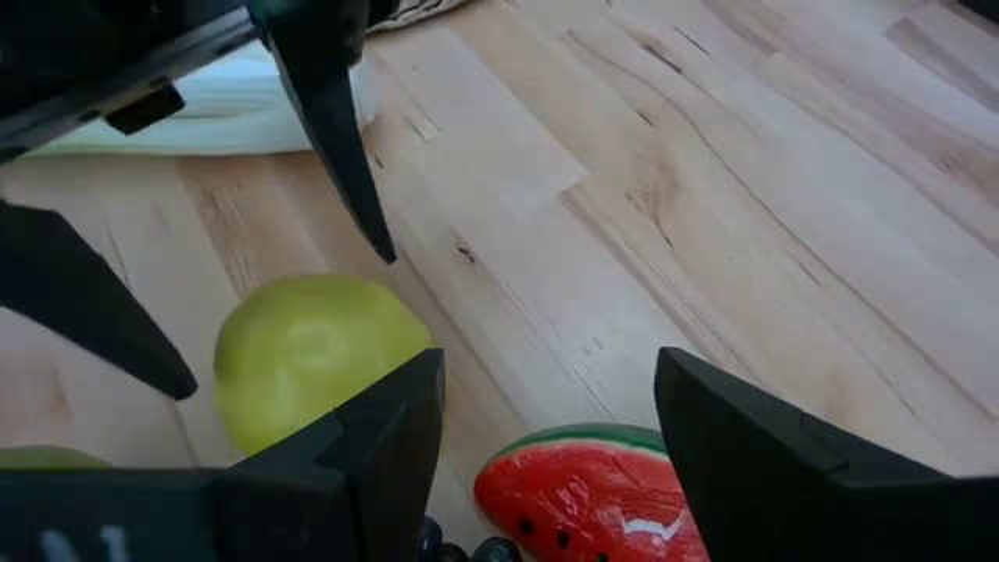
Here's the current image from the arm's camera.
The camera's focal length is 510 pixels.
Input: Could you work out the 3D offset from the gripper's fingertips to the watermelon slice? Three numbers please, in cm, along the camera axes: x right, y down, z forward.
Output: [1.3, 5.2, 6.2]
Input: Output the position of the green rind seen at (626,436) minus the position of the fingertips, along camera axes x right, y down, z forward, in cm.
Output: [2.9, 3.3, 6.0]
